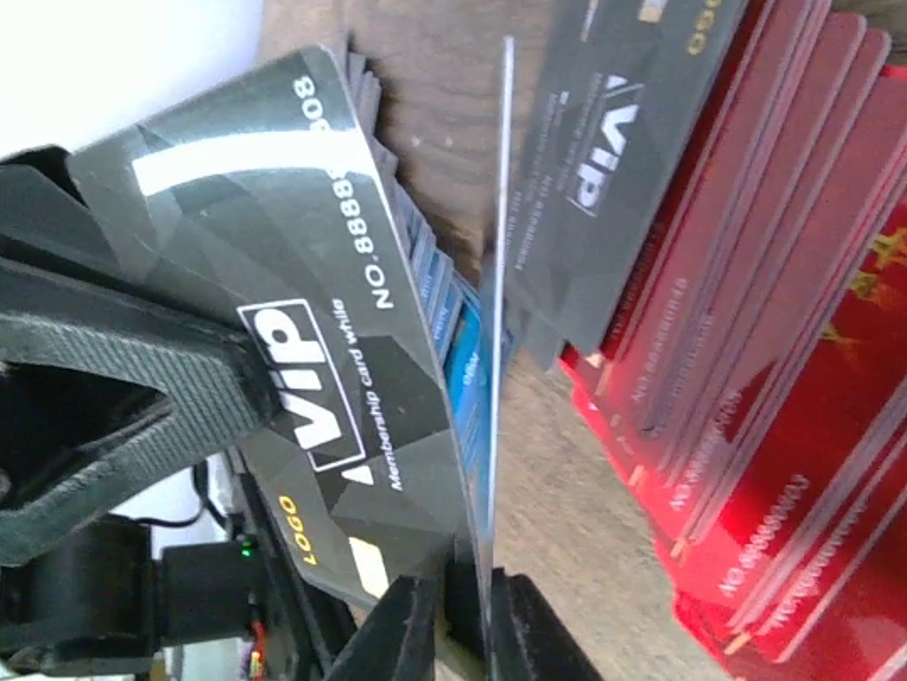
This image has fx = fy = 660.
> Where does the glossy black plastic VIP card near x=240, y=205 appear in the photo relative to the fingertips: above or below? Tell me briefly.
The glossy black plastic VIP card near x=240, y=205 appears above the fingertips in the photo.
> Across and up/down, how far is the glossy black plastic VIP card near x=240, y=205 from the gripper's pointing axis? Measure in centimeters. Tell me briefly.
Go 2.8 centimeters left and 5.6 centimeters up.
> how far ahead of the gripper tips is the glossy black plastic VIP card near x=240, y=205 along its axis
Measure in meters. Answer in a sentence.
The axial distance from the jaws to the glossy black plastic VIP card near x=240, y=205 is 0.012 meters.
